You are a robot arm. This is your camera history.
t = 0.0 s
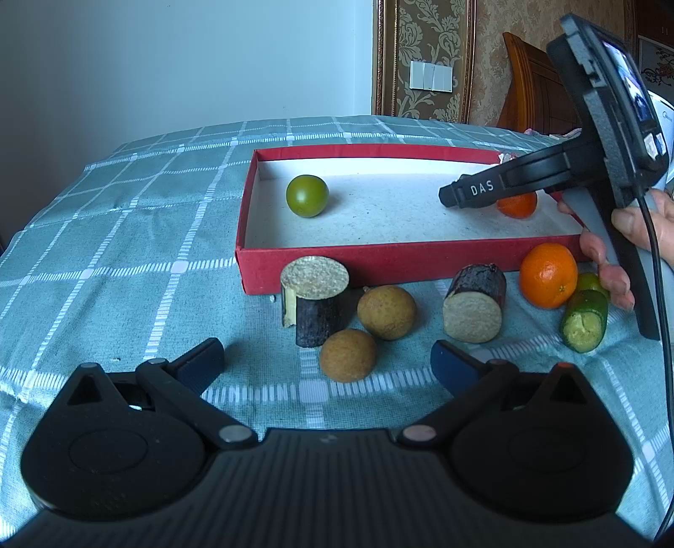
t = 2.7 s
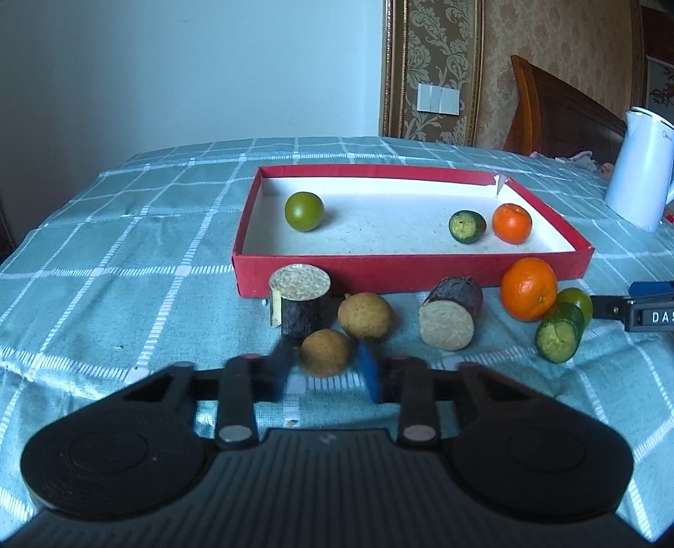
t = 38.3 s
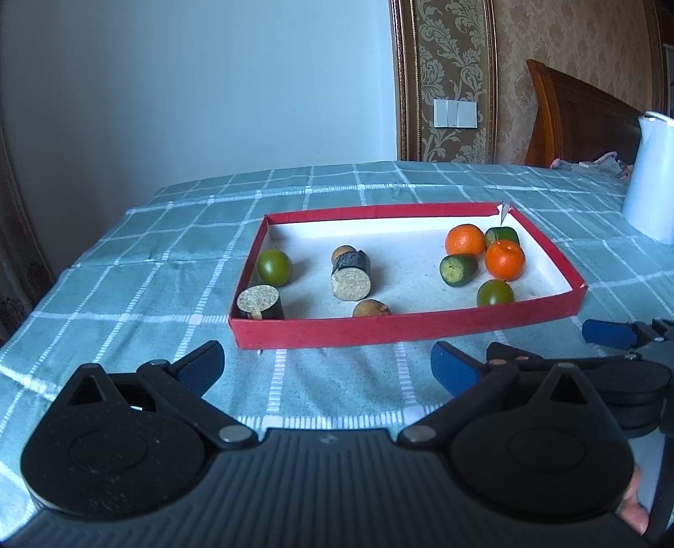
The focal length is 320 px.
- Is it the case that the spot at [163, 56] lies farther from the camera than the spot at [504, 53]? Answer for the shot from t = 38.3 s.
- Nope
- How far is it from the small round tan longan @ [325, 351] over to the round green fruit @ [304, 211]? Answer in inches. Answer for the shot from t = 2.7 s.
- Around 5.5 inches.
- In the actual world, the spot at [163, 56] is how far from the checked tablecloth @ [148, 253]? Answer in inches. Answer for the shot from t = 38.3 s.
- I get 24.6 inches.
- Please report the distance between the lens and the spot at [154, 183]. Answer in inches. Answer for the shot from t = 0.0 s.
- About 13.1 inches from the camera.
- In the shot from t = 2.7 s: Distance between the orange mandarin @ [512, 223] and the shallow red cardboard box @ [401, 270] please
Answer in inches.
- roughly 6.1 inches
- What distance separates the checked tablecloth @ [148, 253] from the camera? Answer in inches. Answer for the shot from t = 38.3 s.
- Approximately 15.1 inches.
